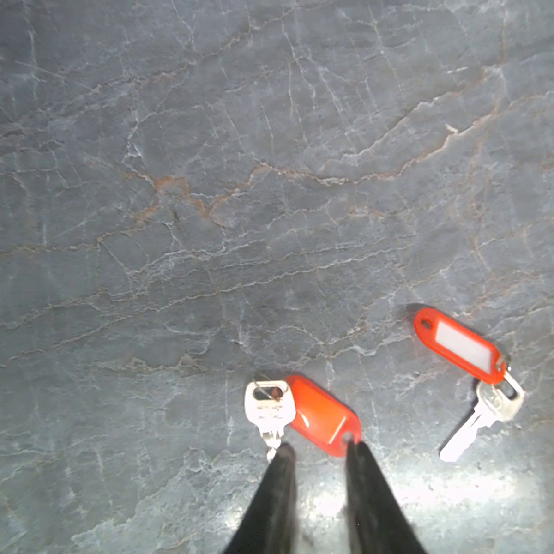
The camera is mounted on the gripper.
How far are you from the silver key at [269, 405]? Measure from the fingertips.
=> About 0.060 m straight-line.
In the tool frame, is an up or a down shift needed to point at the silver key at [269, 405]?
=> Shift down.
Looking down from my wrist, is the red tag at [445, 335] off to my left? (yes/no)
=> No
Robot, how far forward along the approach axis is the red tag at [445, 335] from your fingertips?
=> 0.062 m in the pointing direction.
